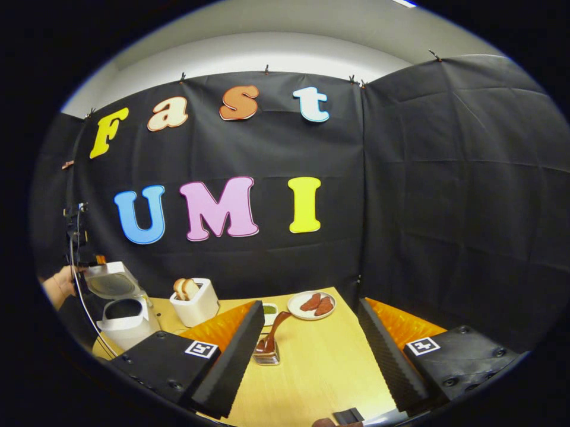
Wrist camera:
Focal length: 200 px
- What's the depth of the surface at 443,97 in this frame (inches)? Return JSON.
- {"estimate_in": 18.1}
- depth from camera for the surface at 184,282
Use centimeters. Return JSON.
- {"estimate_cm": 58.3}
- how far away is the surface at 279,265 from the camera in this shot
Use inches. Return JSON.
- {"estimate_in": 35.1}
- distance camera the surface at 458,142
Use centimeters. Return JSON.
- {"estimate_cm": 45.7}
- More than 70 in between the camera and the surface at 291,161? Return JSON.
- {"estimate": false}
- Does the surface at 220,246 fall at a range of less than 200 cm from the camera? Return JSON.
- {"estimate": true}
